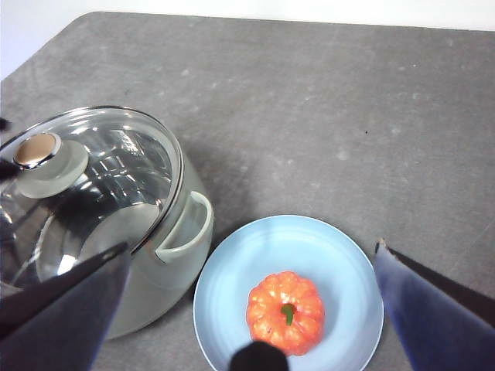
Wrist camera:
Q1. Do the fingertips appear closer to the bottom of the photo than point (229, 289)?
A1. No.

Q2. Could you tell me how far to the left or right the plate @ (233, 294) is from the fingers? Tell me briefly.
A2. Looks like 0.023 m to the left.

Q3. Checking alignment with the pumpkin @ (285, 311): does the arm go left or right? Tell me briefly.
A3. Looks like right.

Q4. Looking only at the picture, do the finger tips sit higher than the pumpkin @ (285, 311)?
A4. Yes.

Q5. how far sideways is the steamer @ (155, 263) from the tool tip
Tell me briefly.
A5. I'd say 0.090 m to the left.

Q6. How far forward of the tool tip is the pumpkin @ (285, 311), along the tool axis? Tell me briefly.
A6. It's 0.145 m.

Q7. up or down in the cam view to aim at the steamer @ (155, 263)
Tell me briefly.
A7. Shift down, then it points at the steamer @ (155, 263).

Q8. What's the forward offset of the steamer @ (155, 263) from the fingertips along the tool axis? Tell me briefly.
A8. The steamer @ (155, 263): 0.159 m.

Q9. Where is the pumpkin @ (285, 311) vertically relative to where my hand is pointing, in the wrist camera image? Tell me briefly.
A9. 0.156 m down in the wrist view.

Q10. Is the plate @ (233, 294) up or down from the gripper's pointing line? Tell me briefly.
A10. Move the gripper down.

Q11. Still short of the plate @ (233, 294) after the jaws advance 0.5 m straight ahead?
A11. No.

